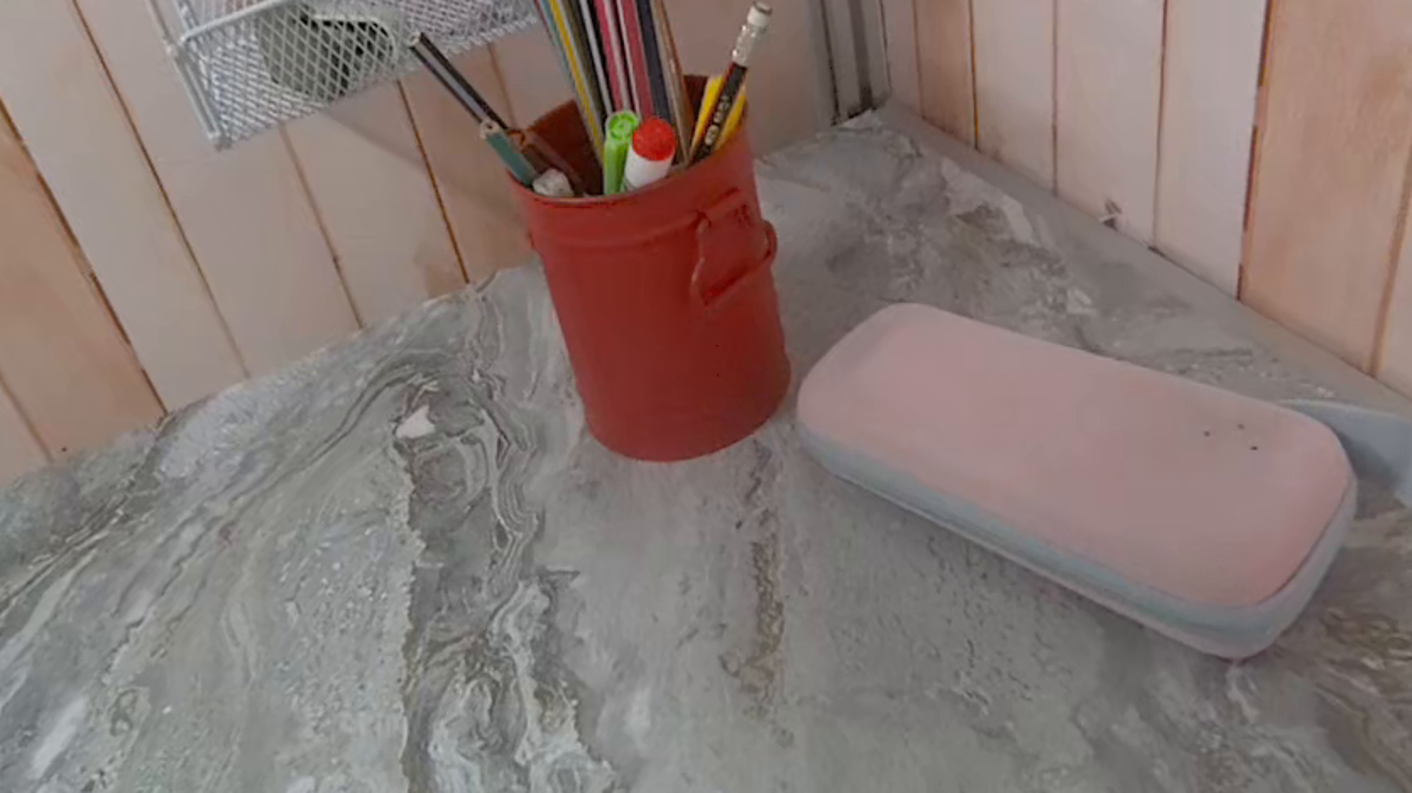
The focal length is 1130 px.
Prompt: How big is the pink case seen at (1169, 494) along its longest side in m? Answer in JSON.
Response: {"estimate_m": 0.17}

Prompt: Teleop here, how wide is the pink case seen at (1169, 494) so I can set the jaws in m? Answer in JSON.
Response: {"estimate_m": 0.07}

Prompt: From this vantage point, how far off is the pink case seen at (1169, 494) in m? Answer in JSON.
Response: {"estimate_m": 0.33}

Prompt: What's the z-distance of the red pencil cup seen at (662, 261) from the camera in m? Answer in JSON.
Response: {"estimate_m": 0.41}

